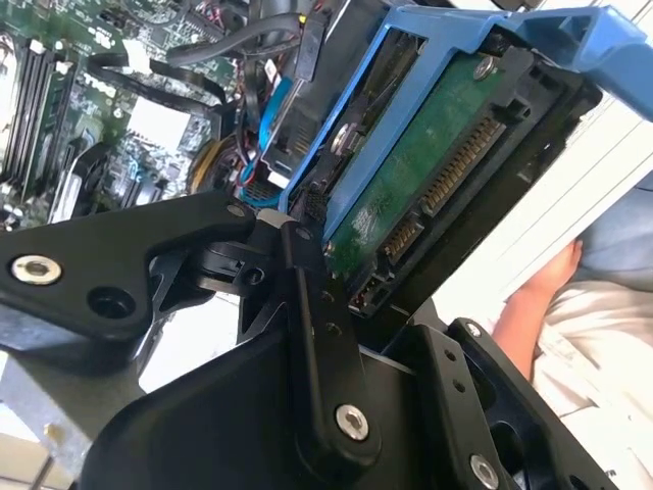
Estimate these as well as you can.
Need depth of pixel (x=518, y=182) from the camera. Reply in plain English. Along the camera's viewing axis, pixel (x=518, y=182) is 3.5 inches out.
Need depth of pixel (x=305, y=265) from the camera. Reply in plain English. Along the camera's viewing axis, pixel (x=305, y=265) is 4.0 inches out.
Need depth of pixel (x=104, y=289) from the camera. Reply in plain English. Along the camera's viewing axis, pixel (x=104, y=289) is 2.6 inches out.
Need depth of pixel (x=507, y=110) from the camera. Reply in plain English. Along the camera's viewing axis, pixel (x=507, y=110) is 3.4 inches out.
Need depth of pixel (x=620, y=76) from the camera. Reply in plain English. Along the camera's viewing axis, pixel (x=620, y=76) is 2.8 inches out.
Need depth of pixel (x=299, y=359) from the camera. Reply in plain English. Along the camera's viewing axis, pixel (x=299, y=359) is 2.9 inches out.
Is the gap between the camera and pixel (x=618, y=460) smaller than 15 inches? No.
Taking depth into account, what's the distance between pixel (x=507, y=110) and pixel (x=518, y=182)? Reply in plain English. The real-world distance between pixel (x=507, y=110) and pixel (x=518, y=182) is approximately 0.6 inches.
